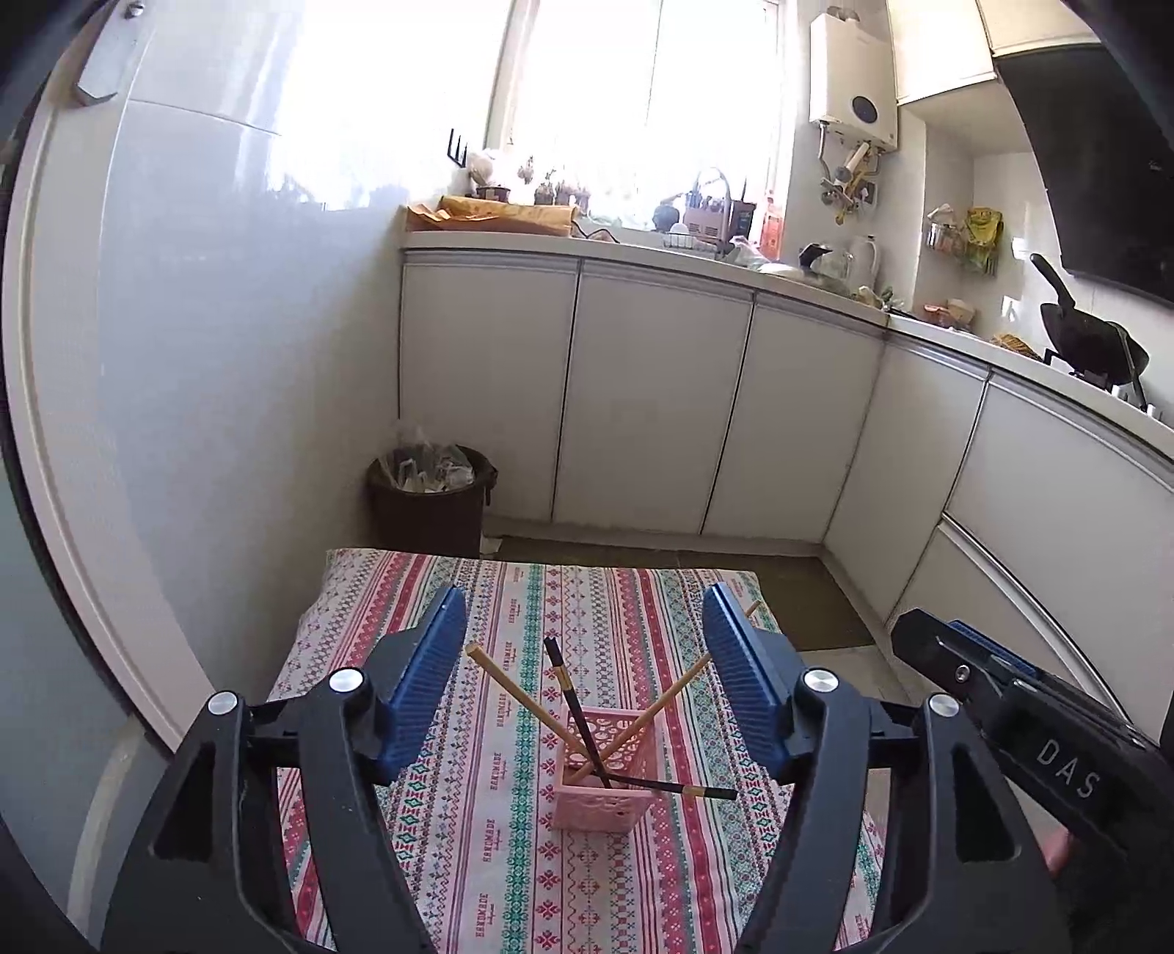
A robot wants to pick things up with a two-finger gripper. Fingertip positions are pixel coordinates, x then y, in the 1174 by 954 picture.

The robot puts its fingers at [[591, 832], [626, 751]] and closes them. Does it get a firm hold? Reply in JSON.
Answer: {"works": true}

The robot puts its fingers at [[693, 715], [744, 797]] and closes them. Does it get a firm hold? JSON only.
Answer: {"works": false, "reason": "misses"}

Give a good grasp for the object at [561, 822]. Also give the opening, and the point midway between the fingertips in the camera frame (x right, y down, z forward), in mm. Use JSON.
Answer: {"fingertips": [[571, 834], [622, 746]], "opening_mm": 87, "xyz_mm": [8, 223, 271]}

